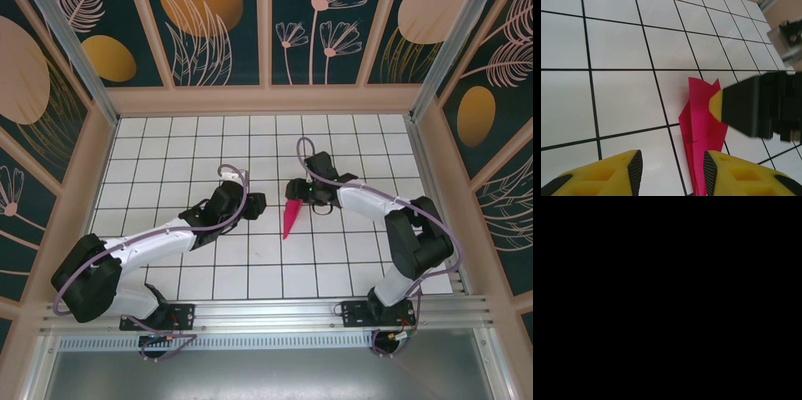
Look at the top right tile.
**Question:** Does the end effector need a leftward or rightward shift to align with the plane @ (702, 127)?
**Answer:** right

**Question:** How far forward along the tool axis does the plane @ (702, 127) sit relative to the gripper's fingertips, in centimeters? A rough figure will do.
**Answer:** approximately 14 cm

